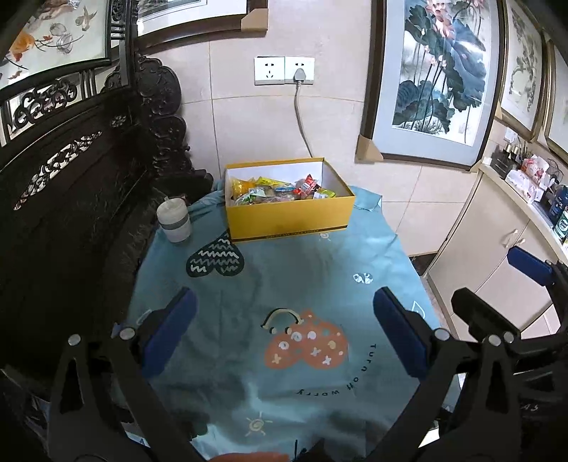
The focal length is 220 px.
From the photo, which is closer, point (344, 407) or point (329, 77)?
point (344, 407)

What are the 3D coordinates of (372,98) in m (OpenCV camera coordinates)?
(0.269, -0.386, 0.538)

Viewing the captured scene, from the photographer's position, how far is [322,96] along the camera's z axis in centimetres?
56.6

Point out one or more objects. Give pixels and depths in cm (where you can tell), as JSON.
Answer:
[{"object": "yellow box", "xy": [289, 216], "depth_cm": 53.4}, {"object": "blue cloth", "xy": [284, 277], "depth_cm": 48.5}, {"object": "dark carved wooden bench", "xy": [78, 185]}, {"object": "lidded cup", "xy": [174, 221], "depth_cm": 47.8}, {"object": "cable", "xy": [302, 124]}]

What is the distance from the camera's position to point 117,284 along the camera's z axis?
350 mm

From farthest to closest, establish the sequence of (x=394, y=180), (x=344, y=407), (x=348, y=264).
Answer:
(x=394, y=180), (x=348, y=264), (x=344, y=407)

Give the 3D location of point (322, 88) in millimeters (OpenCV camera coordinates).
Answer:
(117, -410, 551)

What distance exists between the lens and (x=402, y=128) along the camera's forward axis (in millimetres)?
610

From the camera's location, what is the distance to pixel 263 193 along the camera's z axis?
58.6 cm

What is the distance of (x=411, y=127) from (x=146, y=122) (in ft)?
2.769

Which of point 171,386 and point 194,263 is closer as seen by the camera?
point 171,386

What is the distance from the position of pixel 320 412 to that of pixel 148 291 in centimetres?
42.9

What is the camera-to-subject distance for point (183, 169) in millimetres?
600

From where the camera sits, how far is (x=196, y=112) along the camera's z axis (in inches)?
22.07

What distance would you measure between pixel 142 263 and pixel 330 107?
2.252ft

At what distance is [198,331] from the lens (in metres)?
0.372

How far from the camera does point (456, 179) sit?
803mm

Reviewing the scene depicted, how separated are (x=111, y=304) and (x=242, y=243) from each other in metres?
0.359
